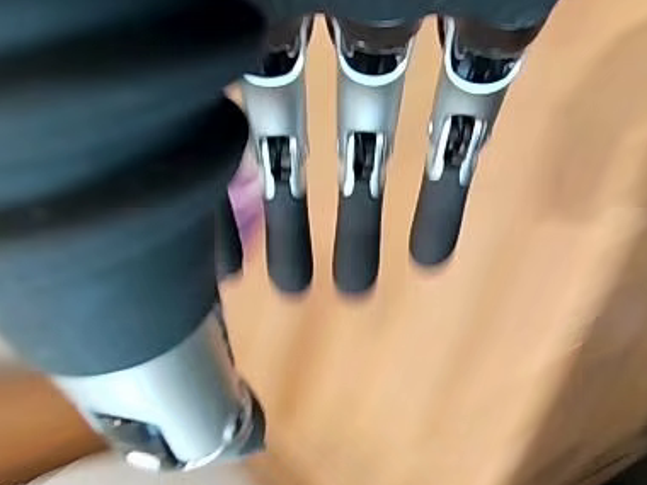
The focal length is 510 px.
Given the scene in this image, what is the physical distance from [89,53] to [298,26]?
0.172 feet

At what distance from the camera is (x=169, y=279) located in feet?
0.225

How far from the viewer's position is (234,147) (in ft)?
0.216

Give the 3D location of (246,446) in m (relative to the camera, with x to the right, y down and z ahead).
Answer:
(-0.019, 0.049, 0.120)

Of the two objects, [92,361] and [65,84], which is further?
[92,361]

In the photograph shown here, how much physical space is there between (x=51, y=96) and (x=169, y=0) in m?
0.014

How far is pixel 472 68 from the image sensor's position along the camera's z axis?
0.112m

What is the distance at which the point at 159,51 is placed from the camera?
5.2 centimetres

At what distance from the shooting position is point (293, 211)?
0.144m

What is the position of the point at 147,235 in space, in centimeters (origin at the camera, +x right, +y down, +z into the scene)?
(-2.1, -0.1, 6.1)

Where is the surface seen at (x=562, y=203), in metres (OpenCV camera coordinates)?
(0.111, -0.018, 0.241)

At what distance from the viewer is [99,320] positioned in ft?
0.224

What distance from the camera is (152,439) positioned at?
9.4 cm

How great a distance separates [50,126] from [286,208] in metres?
0.095

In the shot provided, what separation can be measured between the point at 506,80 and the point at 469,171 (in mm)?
24

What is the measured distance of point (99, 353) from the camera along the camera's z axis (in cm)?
7.2

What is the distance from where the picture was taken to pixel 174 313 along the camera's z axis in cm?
7.3
